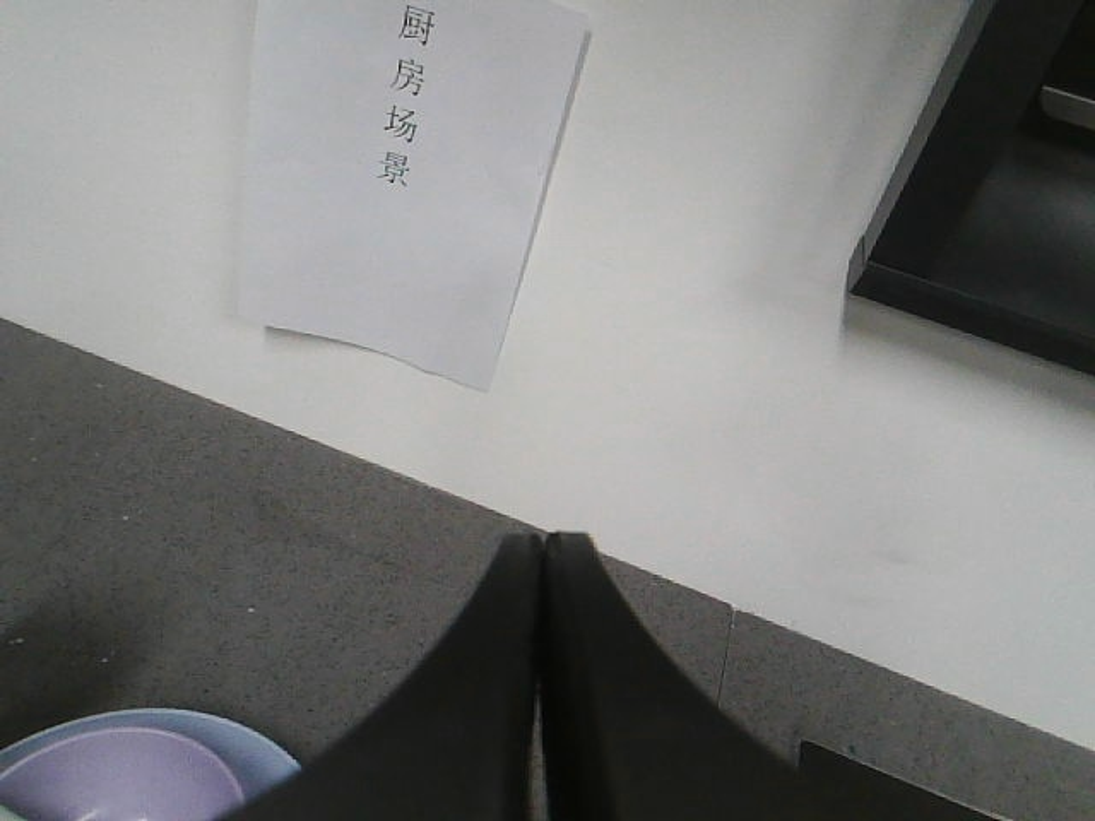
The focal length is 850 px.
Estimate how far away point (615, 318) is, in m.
0.598
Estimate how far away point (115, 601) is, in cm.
56.4
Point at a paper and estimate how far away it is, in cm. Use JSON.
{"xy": [404, 124], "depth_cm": 56.6}
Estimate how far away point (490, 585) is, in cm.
9.8
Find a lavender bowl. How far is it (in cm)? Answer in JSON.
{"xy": [124, 773], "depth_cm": 44.3}
